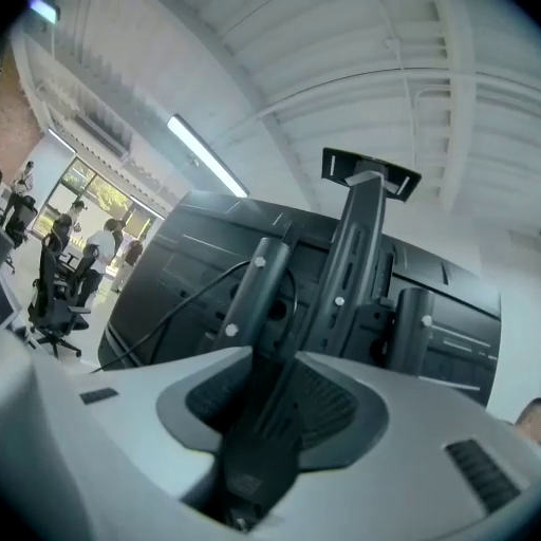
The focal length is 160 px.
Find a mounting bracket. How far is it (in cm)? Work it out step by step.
Location: (256, 290)
Edge pixels: (236, 290), (270, 305)
Size in the image = √((270 − 236)² + (305 − 290)²) = 37 px
True size ≈ 4.8 cm
Distance = focal length × true size / size in the image = 160 × 4.8 / 37 = 20.8 cm
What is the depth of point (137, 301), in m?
0.390
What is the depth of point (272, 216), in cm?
43.5
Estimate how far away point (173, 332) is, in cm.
33.2
